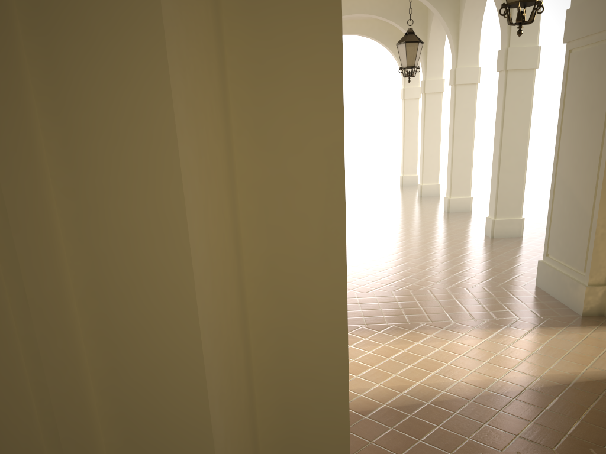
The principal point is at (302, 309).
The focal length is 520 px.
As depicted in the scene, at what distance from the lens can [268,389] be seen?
8.16 feet

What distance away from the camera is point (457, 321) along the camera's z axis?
7128mm

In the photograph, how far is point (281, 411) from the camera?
2526 millimetres

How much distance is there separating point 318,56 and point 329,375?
1372 mm

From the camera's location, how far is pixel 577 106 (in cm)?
709

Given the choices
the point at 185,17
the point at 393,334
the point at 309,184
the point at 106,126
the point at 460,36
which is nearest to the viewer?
the point at 106,126

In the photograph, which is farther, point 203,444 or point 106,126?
point 203,444

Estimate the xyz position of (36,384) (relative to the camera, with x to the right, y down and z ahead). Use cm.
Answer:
(-58, 16, 114)

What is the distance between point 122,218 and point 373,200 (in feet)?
60.0

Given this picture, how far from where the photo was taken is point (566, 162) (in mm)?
7438

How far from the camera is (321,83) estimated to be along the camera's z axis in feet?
6.70

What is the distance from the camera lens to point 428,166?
62.1 feet

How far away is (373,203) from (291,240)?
54.5ft

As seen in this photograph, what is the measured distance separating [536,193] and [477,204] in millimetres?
3369

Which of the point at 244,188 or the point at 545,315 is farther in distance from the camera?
the point at 545,315

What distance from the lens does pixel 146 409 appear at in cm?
139

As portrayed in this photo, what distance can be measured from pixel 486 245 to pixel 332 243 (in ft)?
32.8

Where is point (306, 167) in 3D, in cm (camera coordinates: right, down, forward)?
(1, -59, 215)

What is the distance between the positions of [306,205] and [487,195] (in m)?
18.3

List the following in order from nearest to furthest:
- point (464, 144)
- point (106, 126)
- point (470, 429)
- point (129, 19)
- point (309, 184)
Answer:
point (129, 19) < point (106, 126) < point (309, 184) < point (470, 429) < point (464, 144)

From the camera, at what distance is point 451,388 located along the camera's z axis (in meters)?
5.36

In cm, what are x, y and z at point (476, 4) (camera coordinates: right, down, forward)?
(452, -794, 1348)

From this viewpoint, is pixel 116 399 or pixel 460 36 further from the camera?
pixel 460 36
